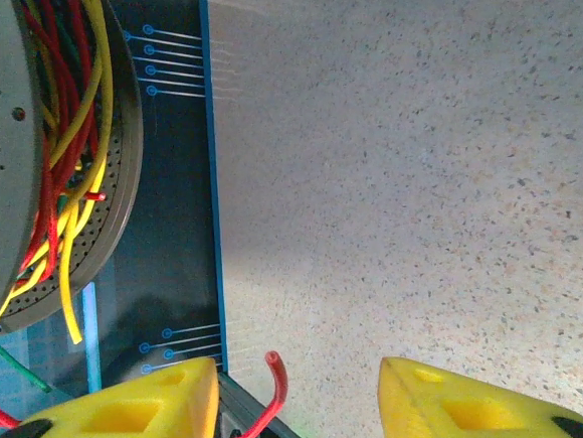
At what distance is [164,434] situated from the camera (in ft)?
0.196

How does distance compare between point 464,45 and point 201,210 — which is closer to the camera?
point 464,45

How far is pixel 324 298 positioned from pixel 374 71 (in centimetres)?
21.3

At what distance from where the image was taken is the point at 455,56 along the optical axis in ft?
0.814

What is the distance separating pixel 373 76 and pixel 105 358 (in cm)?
59.6

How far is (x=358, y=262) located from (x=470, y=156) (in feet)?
0.448

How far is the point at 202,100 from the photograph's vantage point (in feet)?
2.440

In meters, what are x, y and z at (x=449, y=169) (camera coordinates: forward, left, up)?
(0.255, -0.102, 0.032)

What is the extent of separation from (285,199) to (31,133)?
364 mm

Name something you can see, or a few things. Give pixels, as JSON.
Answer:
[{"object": "red cable", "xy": [280, 378]}]

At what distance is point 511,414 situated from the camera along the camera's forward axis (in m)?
0.064

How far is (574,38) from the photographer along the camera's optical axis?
18.9cm

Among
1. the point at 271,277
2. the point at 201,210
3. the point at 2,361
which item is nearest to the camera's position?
the point at 271,277

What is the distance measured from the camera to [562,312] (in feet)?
0.641

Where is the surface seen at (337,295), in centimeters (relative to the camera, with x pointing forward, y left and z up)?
(37.1, -4.3, -7.3)

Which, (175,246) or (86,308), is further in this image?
(175,246)

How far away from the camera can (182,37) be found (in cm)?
73.4

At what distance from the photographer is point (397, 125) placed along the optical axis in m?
0.295
